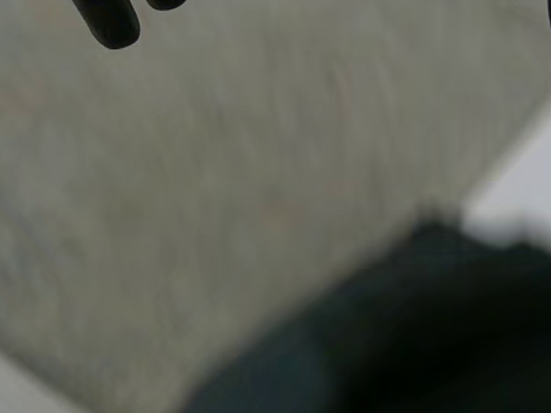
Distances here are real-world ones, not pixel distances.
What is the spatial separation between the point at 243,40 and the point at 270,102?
6.6 cm

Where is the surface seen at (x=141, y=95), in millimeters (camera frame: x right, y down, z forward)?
(-126, -106, 517)

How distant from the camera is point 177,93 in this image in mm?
521

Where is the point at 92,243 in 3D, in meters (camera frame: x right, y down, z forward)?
(-0.173, 0.034, 0.534)

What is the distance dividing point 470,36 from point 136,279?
0.426 m

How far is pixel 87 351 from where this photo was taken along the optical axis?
1.801 feet

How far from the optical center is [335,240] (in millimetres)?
563

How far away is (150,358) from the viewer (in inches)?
21.97

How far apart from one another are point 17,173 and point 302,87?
27.9 cm

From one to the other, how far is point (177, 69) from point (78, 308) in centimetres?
24.7

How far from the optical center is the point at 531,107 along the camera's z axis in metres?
0.569

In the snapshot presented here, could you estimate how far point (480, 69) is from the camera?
55.6 centimetres

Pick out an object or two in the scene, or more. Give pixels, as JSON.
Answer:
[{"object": "dark garment", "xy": [502, 379]}]

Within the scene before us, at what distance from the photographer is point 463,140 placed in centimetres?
56.5

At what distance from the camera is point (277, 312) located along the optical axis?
1.857ft
